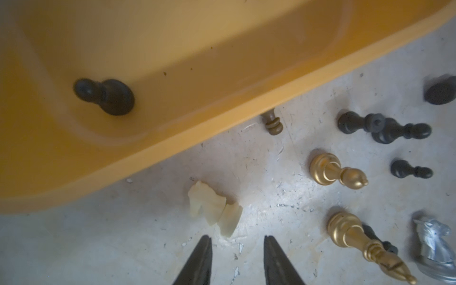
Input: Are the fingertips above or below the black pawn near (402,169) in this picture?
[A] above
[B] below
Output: [B]
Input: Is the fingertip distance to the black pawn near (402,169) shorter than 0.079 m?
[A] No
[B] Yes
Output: [A]
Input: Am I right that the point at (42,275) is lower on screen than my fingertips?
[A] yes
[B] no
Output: [A]
